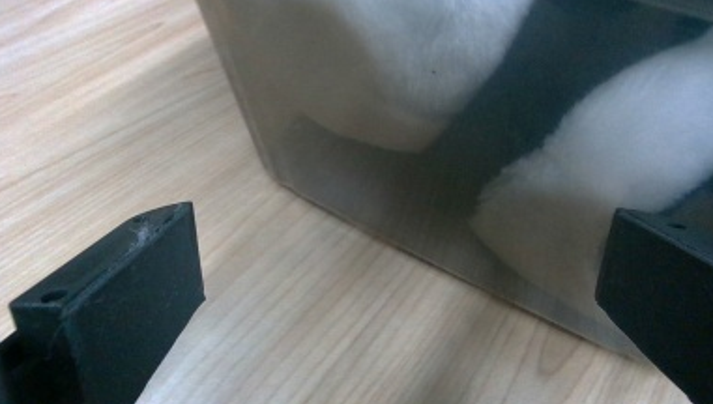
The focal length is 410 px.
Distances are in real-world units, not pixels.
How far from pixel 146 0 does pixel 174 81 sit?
0.094 metres

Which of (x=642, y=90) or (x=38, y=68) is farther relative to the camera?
(x=38, y=68)

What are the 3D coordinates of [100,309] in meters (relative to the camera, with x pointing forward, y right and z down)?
(0.060, -0.038, 0.016)

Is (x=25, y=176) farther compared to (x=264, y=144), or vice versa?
(x=25, y=176)

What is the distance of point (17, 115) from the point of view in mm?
210

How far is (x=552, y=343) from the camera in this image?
0.146 m

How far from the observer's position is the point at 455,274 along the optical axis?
0.522ft

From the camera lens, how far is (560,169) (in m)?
0.087

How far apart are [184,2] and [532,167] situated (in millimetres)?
275

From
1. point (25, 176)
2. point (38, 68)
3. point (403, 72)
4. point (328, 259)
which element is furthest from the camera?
point (38, 68)

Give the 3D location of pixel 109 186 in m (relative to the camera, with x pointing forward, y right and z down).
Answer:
(0.184, -0.112, -0.007)

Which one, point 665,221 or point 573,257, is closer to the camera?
point 665,221

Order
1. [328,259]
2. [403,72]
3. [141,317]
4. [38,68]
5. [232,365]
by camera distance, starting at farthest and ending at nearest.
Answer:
[38,68] > [328,259] > [232,365] > [403,72] > [141,317]

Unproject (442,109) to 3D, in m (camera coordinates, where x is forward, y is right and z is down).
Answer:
(0.092, 0.020, -0.021)

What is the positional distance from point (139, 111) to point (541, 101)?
0.203 meters

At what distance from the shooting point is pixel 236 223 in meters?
0.173

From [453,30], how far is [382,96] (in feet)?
0.080

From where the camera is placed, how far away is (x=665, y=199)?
0.262ft

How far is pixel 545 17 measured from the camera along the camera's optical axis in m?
0.070

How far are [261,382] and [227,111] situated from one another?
138 millimetres

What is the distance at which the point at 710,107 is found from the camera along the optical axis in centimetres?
7.7

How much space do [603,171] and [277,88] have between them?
0.089m

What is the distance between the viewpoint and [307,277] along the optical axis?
0.159 metres
